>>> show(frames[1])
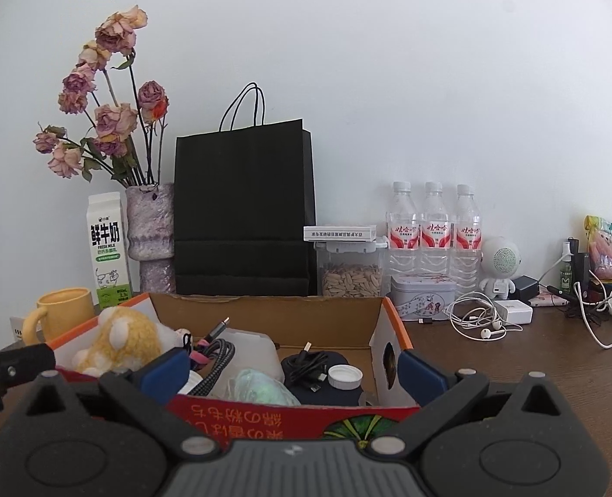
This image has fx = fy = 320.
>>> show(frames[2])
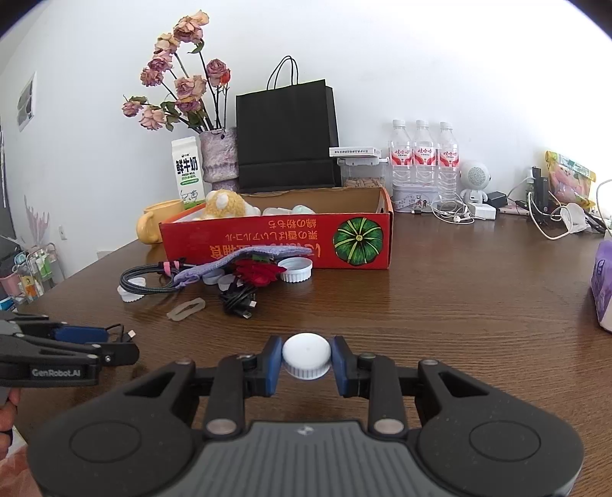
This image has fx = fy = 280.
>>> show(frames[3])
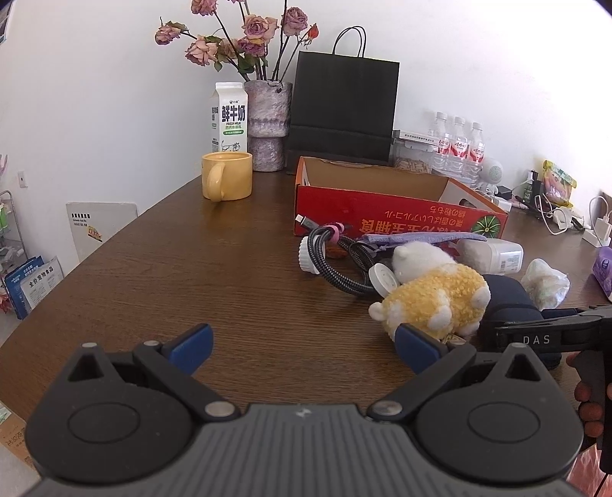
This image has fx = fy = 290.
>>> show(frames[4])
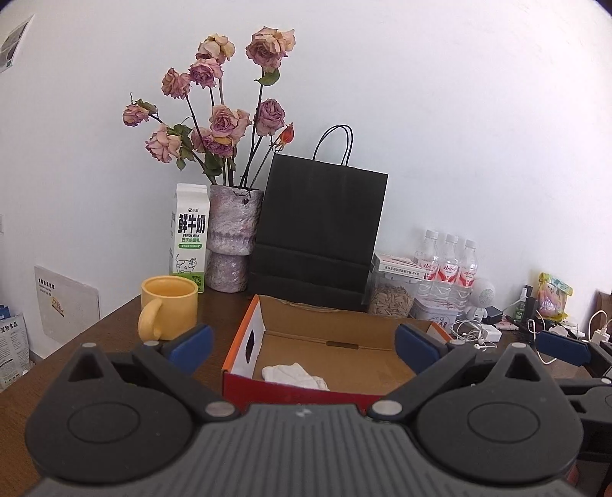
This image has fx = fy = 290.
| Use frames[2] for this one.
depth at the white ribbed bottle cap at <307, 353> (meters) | 0.124 |
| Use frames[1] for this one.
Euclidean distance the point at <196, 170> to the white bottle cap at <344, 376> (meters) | 0.455 |
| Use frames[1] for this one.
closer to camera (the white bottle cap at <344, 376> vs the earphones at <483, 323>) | white bottle cap |
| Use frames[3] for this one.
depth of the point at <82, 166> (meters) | 0.835 |
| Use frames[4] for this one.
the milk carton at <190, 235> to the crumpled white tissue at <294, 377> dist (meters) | 0.367 |
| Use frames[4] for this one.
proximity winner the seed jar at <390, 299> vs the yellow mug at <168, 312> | yellow mug |
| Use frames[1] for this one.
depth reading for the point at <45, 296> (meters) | 0.385 |
